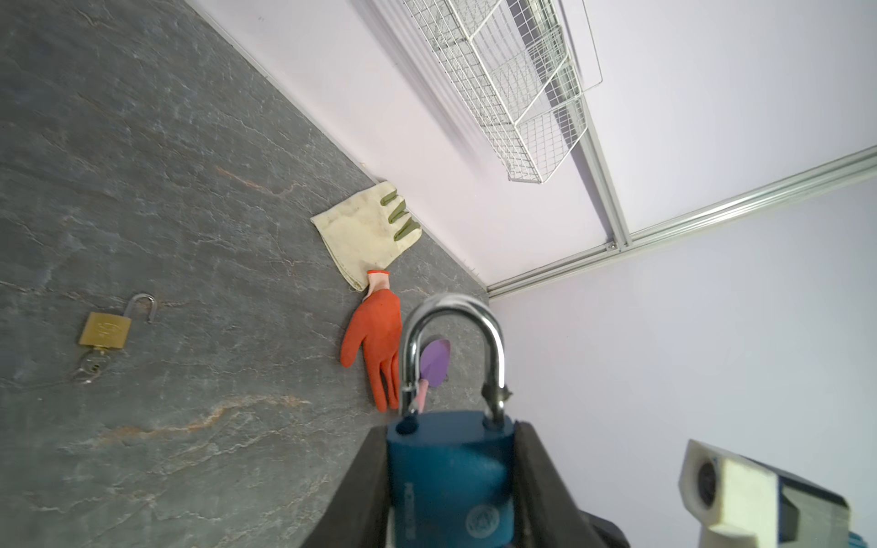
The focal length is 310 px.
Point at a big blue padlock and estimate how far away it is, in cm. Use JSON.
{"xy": [449, 451], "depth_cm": 8.0}
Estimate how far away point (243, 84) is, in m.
0.44
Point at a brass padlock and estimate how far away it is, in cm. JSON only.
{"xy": [105, 334], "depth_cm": 24.6}
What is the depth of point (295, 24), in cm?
45.4
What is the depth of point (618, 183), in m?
0.67
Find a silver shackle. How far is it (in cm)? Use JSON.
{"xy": [452, 303], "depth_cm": 8.7}
